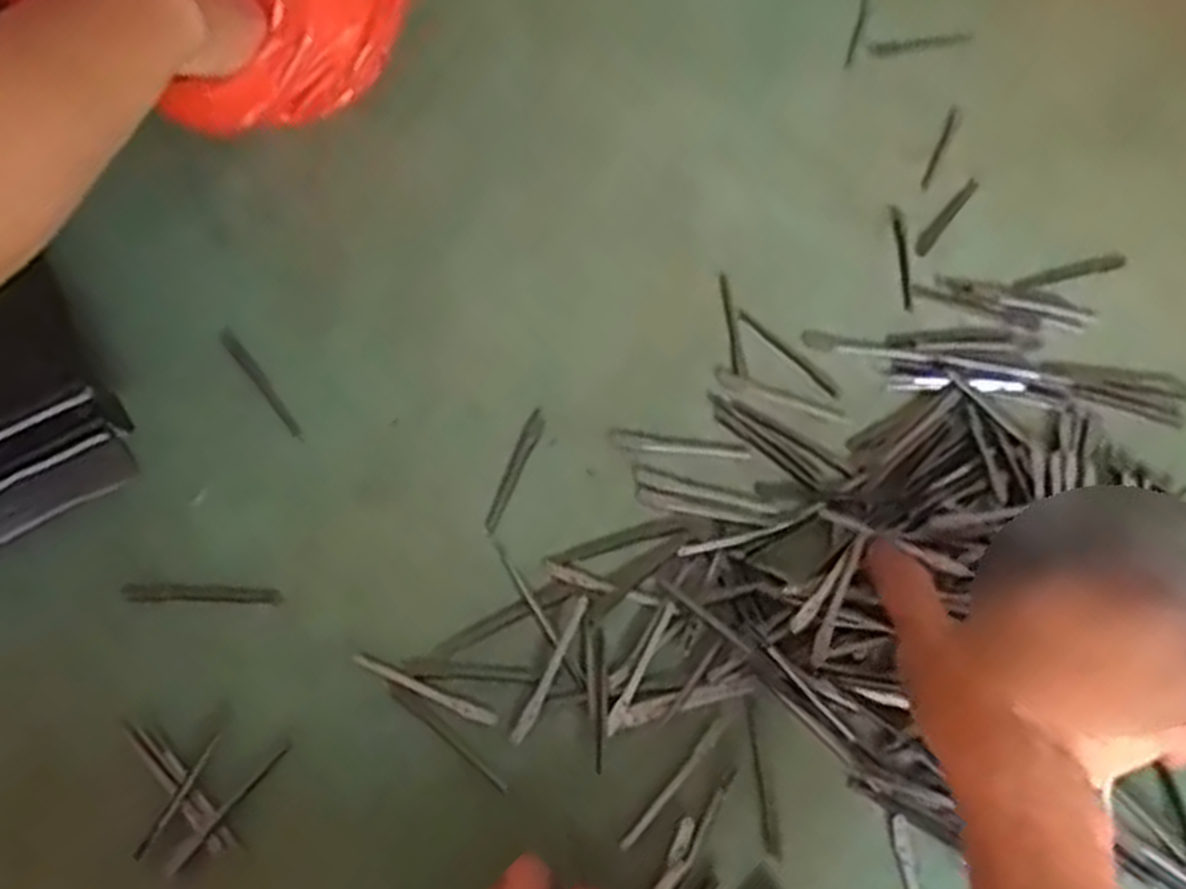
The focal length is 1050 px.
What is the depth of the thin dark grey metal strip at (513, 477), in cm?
48.2
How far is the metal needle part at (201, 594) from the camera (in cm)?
44.6
